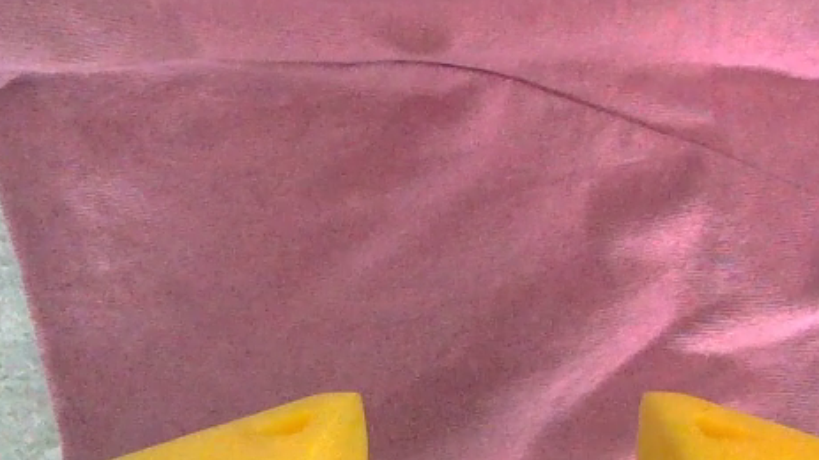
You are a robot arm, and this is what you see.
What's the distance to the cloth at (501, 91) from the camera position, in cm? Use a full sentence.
The distance from the camera to the cloth is 12.5 centimetres.

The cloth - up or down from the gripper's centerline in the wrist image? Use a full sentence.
For pointing at the cloth, the required shift in the wrist image is up.

